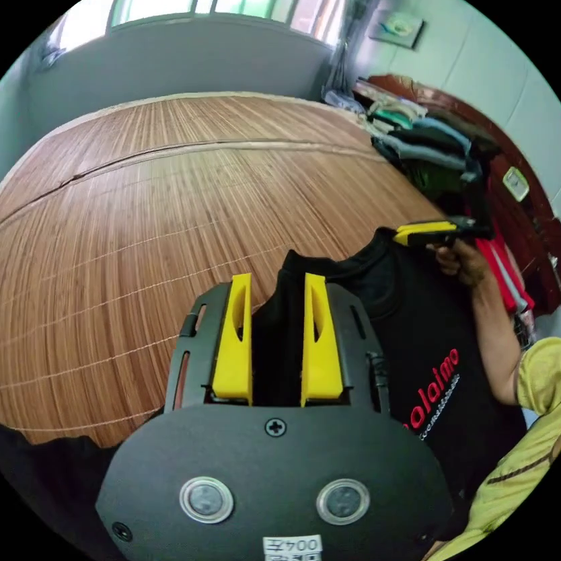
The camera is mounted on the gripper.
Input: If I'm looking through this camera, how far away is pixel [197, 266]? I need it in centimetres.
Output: 24.4
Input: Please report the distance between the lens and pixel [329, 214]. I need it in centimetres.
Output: 37.4
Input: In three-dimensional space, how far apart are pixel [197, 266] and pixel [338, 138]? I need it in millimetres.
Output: 873
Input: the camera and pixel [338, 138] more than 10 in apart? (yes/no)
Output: yes
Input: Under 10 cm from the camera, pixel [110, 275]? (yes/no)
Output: no
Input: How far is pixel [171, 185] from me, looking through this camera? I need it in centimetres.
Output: 30.4
